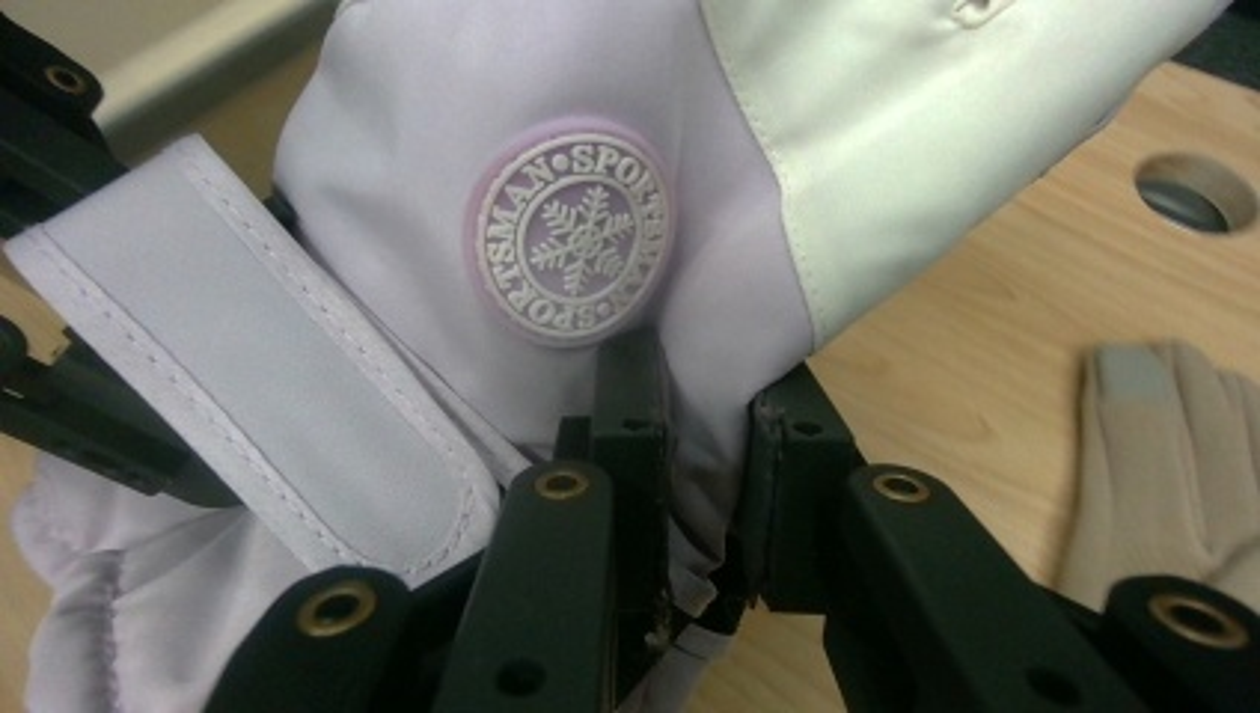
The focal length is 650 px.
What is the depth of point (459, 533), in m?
0.081
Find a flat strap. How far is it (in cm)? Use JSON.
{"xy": [280, 349], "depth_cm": 8.2}
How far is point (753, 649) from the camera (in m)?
0.201
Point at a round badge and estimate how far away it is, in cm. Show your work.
Position in the image: (572, 233)
Opposite edges: (572, 132), (572, 343)
Apparent span = 343 − 132 = 211 px
Physical span ≈ 2.8 cm
Depth = focal length × physical span / apparent span = 650 × 2.8 / 211 = 8.6 cm
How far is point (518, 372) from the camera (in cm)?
9.2
